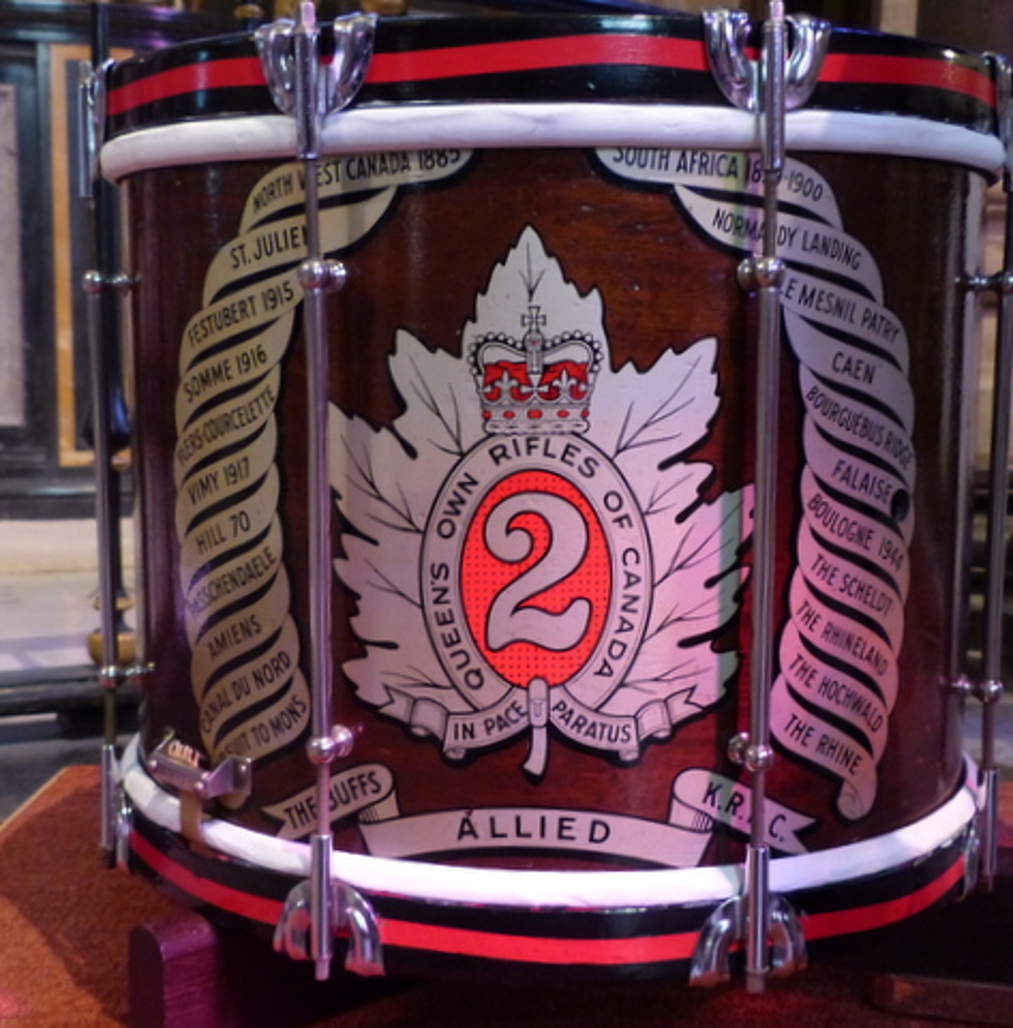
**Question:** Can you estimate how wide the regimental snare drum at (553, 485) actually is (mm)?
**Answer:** 404

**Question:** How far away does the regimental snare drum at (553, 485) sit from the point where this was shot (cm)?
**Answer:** 81.0

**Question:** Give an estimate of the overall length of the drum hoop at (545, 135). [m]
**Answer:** 0.362

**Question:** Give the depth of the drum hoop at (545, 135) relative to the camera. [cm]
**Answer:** 78.5

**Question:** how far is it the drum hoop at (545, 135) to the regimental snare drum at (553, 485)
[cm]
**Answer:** 14.3

